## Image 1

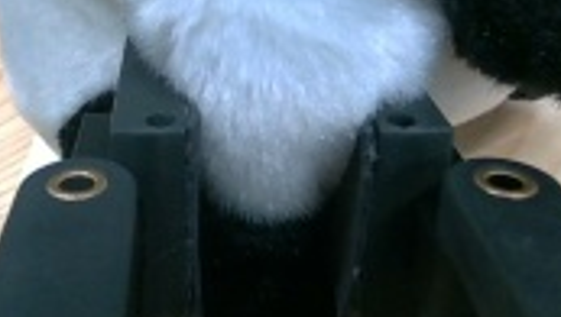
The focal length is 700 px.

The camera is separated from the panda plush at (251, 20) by 0.089 m.
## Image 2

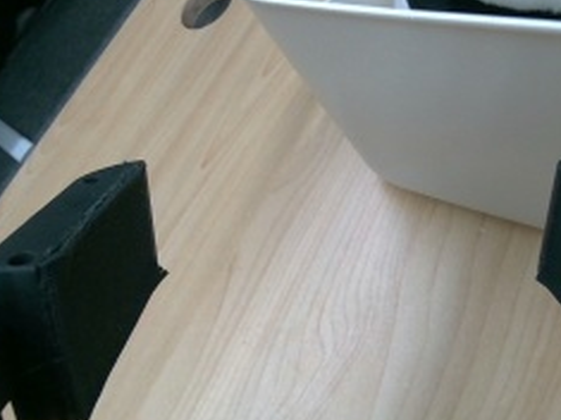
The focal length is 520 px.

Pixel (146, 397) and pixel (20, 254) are 0.245 m apart.
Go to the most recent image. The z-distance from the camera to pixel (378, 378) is 0.239 m.
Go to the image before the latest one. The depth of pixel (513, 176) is 0.082 m.
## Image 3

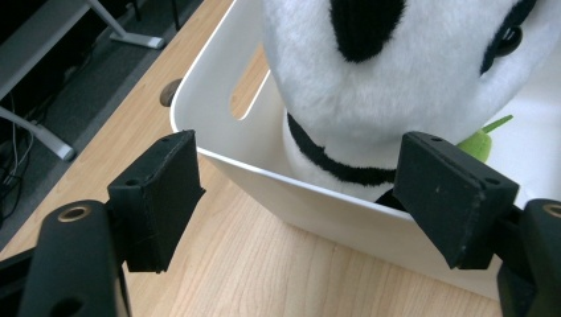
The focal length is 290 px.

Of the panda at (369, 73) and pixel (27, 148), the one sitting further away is pixel (27, 148).
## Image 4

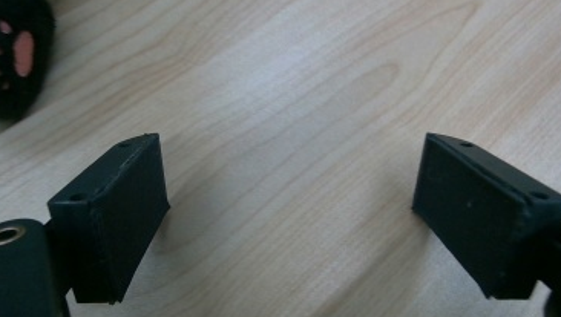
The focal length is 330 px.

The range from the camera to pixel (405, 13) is 0.136 m.
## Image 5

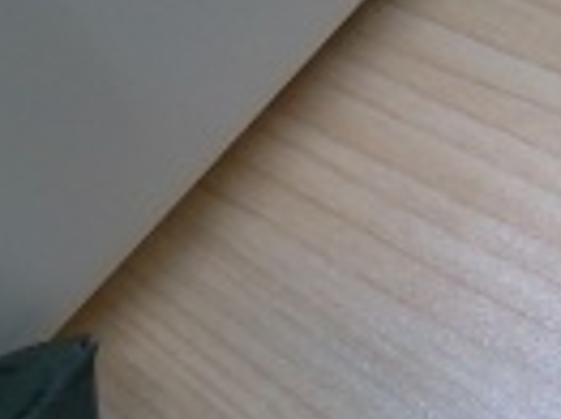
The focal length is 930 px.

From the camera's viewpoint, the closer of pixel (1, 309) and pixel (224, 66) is pixel (1, 309).
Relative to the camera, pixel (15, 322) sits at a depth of 0.130 m.
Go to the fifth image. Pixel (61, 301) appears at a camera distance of 0.144 m.
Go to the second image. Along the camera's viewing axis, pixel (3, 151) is 1.707 m out.
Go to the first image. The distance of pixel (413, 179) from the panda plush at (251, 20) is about 0.028 m.
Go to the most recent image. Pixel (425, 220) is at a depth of 0.161 m.
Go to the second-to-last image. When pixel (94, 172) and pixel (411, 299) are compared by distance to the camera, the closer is pixel (94, 172).
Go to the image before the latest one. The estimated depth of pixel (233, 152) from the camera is 0.109 m.
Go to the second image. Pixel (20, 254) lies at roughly 0.072 m from the camera.
